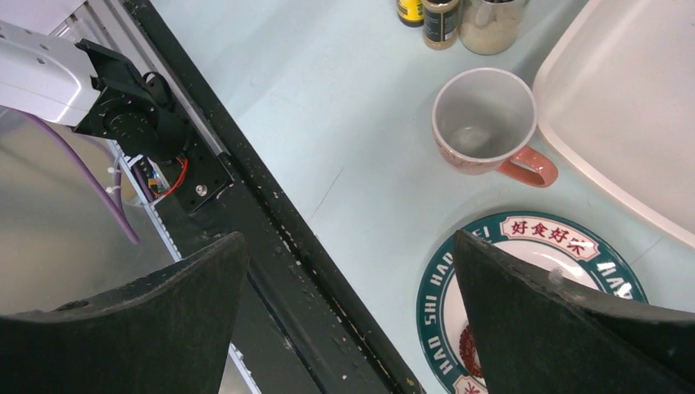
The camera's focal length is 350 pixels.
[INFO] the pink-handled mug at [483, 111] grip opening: 7.8 centimetres.
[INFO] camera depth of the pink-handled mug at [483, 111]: 33.8 centimetres.
